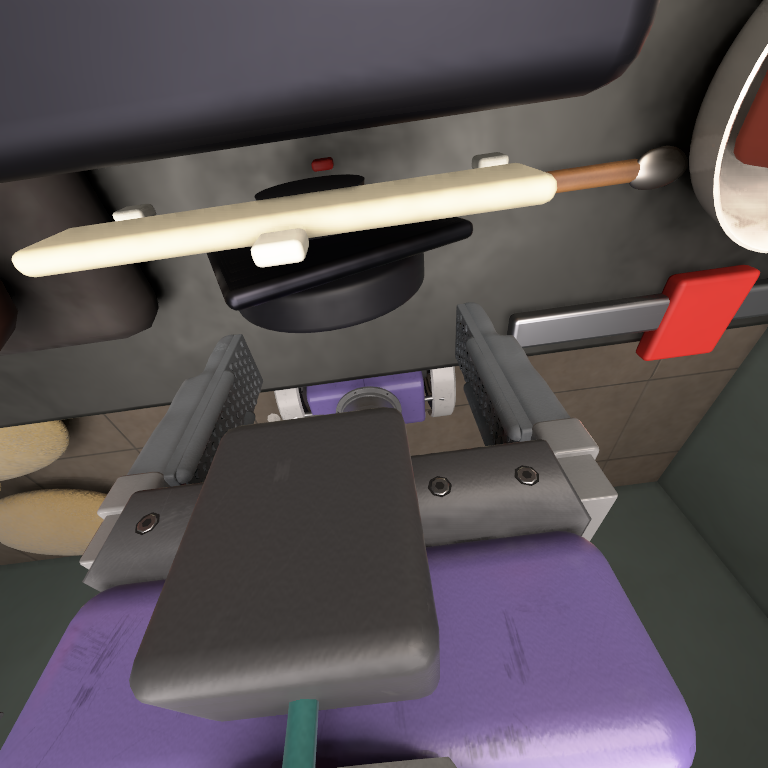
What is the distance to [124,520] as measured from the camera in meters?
0.07

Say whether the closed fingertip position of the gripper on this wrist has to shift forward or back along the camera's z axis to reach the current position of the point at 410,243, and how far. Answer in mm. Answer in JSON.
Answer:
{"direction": "back", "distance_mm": 19}

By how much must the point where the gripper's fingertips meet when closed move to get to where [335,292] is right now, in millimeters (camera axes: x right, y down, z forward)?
(-6, -19, -18)

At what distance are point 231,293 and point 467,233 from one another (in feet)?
0.33

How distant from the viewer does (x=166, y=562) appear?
63mm

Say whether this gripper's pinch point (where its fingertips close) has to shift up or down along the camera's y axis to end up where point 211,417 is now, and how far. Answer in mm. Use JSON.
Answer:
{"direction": "down", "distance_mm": 29}

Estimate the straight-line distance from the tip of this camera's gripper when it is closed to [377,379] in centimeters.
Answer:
81.4

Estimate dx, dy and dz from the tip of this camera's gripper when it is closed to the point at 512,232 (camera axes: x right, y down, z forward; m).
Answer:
(0.131, -0.120, 0.148)

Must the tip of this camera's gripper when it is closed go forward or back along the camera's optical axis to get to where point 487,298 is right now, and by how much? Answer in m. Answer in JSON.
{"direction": "forward", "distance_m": 0.189}

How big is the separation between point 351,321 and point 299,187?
71 mm

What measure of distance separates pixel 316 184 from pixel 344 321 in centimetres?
7.0

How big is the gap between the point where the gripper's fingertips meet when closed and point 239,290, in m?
0.06

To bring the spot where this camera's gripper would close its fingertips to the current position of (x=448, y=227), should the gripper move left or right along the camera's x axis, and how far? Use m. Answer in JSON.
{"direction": "right", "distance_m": 0.042}

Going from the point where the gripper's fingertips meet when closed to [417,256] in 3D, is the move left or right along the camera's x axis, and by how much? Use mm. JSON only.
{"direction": "right", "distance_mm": 30}

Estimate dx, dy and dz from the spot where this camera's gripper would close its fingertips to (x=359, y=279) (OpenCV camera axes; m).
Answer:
(0.004, -0.026, -0.015)

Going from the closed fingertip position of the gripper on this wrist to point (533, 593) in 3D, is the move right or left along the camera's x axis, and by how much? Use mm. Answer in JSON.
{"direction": "right", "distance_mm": 37}

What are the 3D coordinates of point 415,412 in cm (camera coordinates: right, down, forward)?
(9.7, 8.7, 102.6)

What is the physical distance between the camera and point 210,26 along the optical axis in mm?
89

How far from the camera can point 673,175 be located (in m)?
0.27

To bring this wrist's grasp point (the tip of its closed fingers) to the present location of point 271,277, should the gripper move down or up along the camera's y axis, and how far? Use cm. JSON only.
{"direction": "up", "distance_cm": 2.0}
